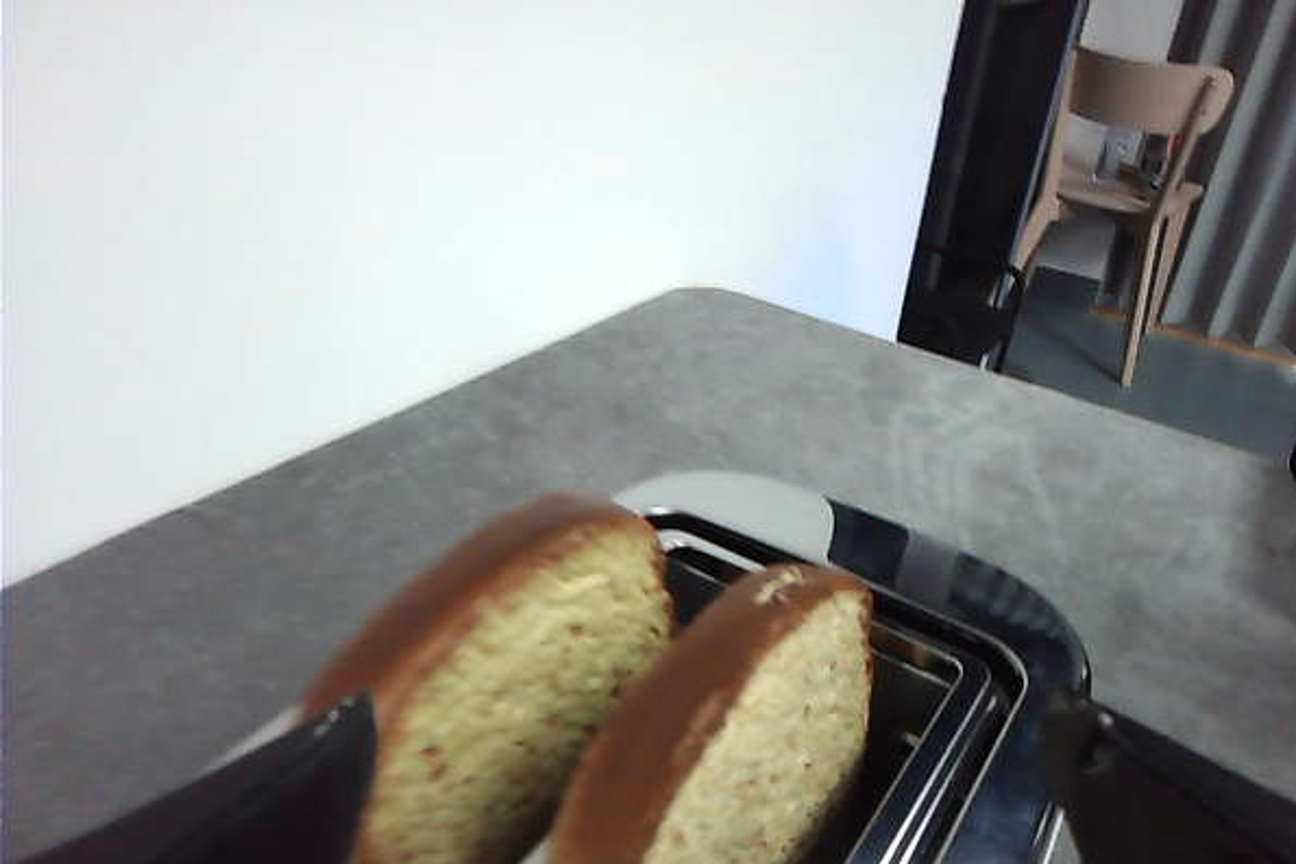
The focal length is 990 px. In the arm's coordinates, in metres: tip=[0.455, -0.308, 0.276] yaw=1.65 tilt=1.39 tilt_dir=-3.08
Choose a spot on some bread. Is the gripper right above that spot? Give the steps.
Bread: pixel (719, 767)
Where the gripper would land: below the image
Gap right in the image ~ 0.004 m
Gap up in the image ~ 0.035 m
Image right, in the arm's axes = (cos(yaw), sin(yaw)) = (cos(1.65), sin(1.65)) = (-0.079, 0.997)
Image up, in the arm's axes = (-sin(yaw), cos(yaw)) = (-0.997, -0.079)
Move = gap right * image right + gap up * image up = 0.004 * (-0.079, 0.997) + 0.035 * (-0.997, -0.079) = (-0.035, 0.001) m
Target = tip + move = (0.455, -0.308) + (-0.035, 0.001) = (0.420, -0.307) m
Length of the move = sqrt((-0.035)**2 + 0.001**2) = 0.035 m
Lined up (within 0.02 m)? 0.035 >= 0.02, so no
